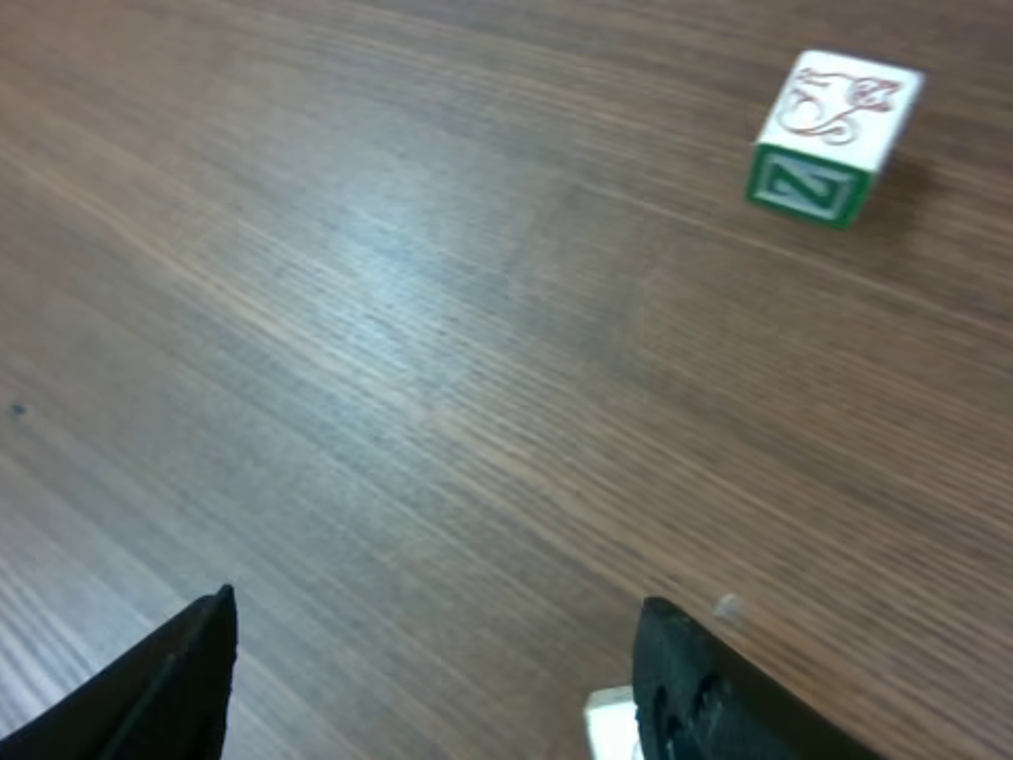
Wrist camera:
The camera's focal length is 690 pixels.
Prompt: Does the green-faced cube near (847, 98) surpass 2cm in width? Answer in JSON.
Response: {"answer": true}

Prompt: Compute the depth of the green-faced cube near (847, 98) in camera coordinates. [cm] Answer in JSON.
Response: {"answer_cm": 17.8}

